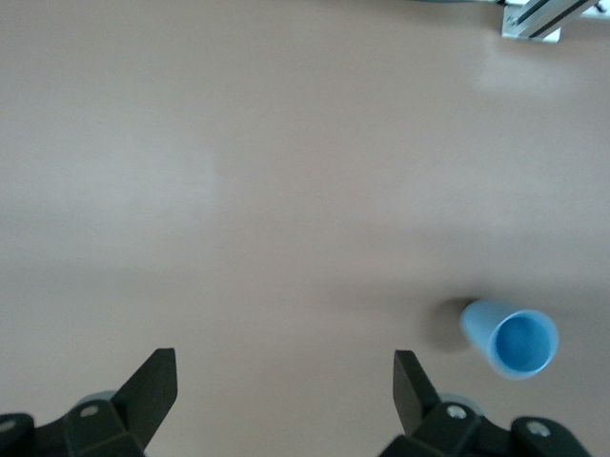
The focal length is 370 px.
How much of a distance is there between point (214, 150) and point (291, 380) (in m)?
0.336

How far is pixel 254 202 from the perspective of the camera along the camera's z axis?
50.3 cm

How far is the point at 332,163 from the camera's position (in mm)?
503

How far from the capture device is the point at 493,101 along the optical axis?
50.2 centimetres

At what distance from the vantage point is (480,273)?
1.705ft

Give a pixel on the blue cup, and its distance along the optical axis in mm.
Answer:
(510, 337), 491 mm

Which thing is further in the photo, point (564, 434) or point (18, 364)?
point (18, 364)

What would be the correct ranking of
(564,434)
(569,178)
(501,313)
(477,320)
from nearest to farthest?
(564,434), (501,313), (477,320), (569,178)

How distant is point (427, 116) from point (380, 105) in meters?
0.066

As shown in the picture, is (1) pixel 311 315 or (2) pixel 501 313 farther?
(1) pixel 311 315

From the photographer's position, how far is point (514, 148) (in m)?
0.508

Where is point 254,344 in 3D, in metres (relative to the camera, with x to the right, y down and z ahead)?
(-0.075, 0.156, 0.516)

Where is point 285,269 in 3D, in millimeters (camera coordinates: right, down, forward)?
(-31, 51, 510)

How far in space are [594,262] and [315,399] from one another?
443mm

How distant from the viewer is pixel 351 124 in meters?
0.500

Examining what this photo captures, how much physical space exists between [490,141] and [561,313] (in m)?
0.269

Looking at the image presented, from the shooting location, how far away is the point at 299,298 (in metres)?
0.514

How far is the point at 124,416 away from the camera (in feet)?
0.366
